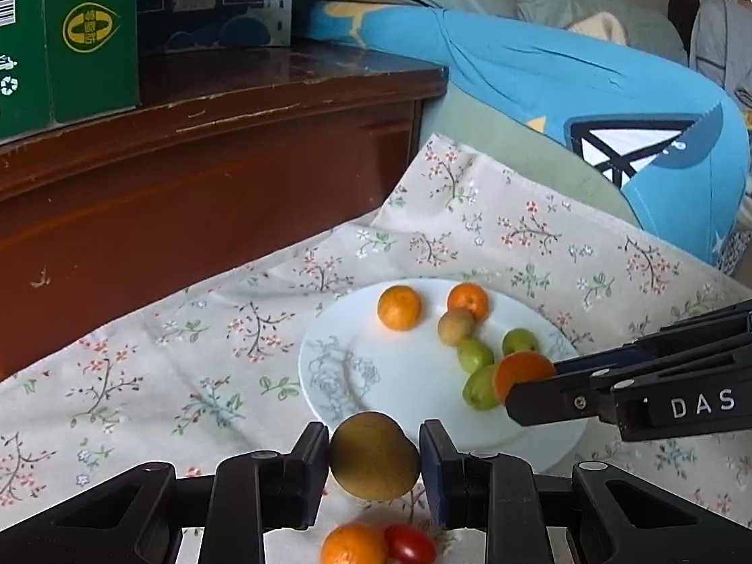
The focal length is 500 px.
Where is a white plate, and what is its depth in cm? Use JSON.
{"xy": [356, 365], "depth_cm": 34.8}
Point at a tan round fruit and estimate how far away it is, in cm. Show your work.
Location: (371, 453)
Endpoints: (343, 422), (401, 496)
Apparent size = sqrt((401 - 343)^2 + (496 - 422)^2) = 94 px
True size: about 2.9 cm
Depth = focal length * true size / apparent size = 500 * 2.9 / 94 = 15.4 cm
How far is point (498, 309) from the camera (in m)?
0.40
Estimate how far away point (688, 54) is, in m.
1.38
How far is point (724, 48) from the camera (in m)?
1.25
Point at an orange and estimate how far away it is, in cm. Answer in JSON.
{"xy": [352, 547], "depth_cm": 21.6}
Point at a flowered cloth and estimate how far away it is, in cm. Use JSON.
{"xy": [192, 380], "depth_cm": 32.6}
